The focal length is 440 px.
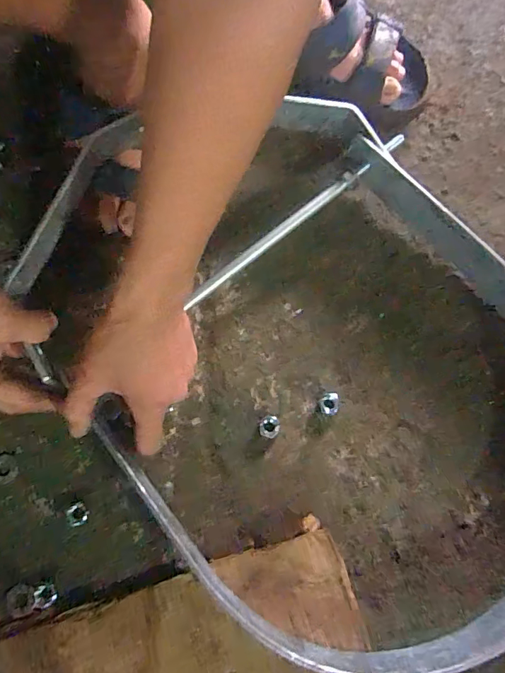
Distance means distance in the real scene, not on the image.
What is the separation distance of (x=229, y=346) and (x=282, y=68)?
25.1cm

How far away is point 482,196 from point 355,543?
0.382 metres

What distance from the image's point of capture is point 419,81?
0.503 meters

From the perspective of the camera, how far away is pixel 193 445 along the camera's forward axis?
0.415 meters

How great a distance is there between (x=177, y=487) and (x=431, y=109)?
0.502 meters

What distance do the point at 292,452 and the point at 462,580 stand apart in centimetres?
17.8

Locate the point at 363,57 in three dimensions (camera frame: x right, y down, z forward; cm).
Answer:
(11.9, -29.9, 47.7)

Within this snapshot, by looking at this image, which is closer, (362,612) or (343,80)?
(362,612)

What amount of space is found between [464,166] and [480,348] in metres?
0.208

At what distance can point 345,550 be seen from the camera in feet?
1.271

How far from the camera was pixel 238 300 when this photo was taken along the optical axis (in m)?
0.457

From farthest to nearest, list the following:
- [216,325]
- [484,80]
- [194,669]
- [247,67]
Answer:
[484,80], [216,325], [194,669], [247,67]

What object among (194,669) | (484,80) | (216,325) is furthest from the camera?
(484,80)

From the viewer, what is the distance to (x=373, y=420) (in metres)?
0.428

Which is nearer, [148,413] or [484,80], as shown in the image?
[148,413]

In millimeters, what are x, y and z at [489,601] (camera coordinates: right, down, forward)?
(194, 217, 364)

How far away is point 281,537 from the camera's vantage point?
382 mm

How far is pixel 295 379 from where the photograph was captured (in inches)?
17.05

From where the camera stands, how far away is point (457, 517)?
0.404 m

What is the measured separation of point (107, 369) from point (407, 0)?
0.591 m

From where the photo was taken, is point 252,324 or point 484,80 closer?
point 252,324

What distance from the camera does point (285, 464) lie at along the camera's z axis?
0.409 m

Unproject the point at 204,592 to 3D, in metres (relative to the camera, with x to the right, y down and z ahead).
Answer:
(-0.041, 0.215, 0.373)
